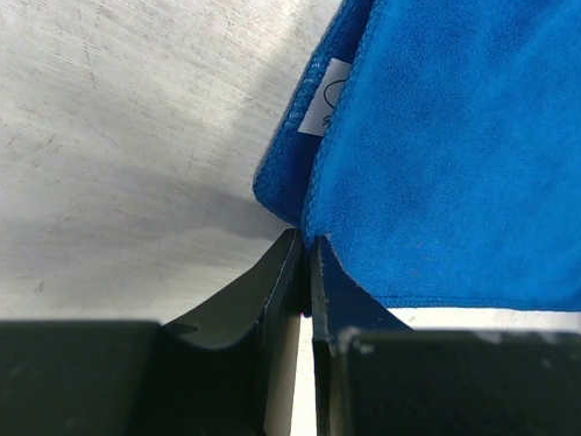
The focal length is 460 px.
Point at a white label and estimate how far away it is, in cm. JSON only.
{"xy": [314, 125], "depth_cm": 14.8}
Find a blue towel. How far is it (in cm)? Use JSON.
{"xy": [505, 55], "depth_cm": 17.5}
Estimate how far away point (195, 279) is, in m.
0.156
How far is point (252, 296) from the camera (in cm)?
9.0
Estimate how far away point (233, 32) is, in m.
0.123
